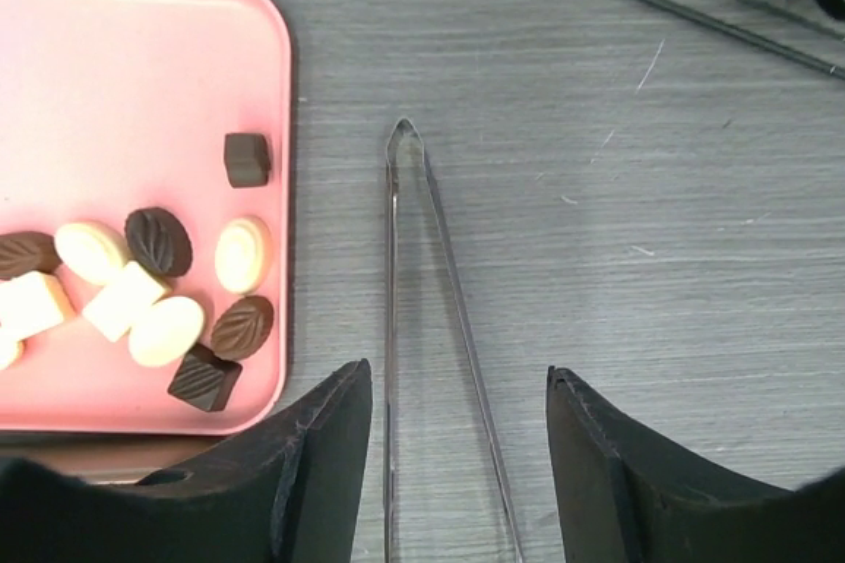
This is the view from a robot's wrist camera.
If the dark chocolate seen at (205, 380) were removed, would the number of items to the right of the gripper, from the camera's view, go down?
No
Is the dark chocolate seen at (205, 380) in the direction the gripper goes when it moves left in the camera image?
Yes
